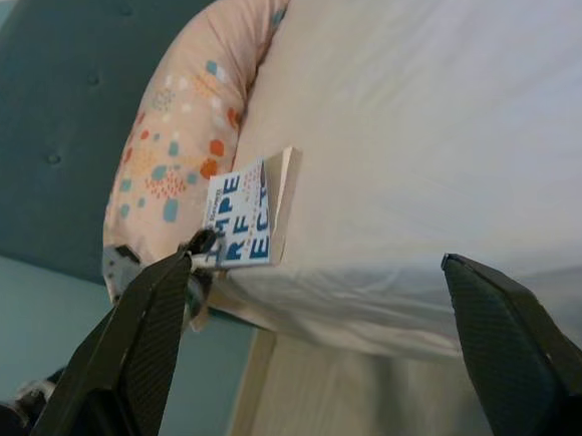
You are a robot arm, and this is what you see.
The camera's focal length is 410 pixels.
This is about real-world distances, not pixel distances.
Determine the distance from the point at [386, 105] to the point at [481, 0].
9.1 cm
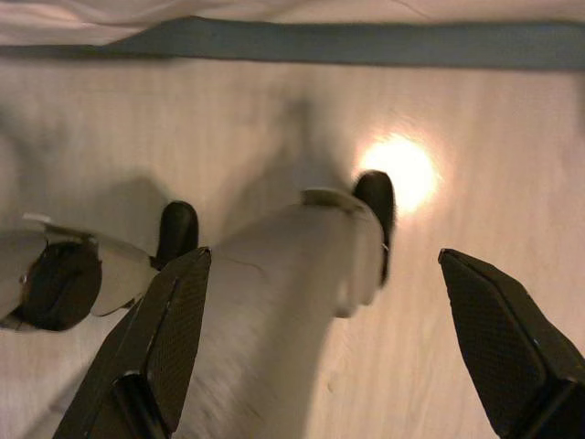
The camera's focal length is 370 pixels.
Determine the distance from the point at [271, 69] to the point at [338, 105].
12.5 cm
